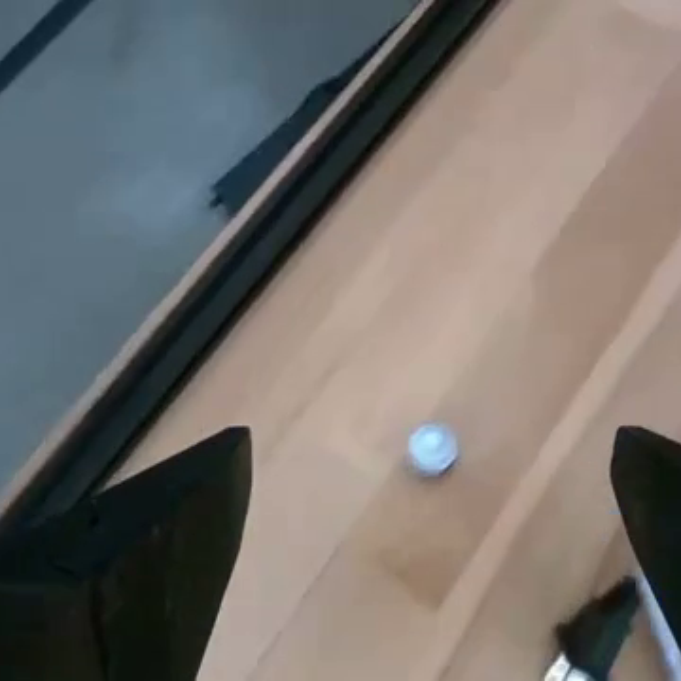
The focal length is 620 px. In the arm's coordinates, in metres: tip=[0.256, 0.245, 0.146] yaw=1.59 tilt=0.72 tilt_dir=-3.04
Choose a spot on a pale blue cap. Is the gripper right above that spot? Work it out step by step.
Pale blue cap: at (432, 449)
Spot straight below the gripper: (437, 527)
Offset right in the image ≈ -0.001 m
Offset up in the image ≈ 0.027 m
Image right, in the arm's axes = (cos(yaw), sin(yaw)) = (cos(1.59), sin(1.59)) = (-0.019, 1.000)
Image up, in the arm's axes = (-sin(yaw), cos(yaw)) = (-1.000, -0.019)
Move = offset right × image right + offset up × image up = -0.001 × (-0.019, 1.000) + 0.027 × (-1.000, -0.019) = (-0.027, -0.002) m
Goal = tip + move = (0.256, 0.245) + (-0.027, -0.002) = (0.229, 0.243) m
Distance to move = √((-0.027)² + (-0.002)²) = 0.027 m
Lined up (within 0.02 m)? 0.027 ≥ 0.02, so no
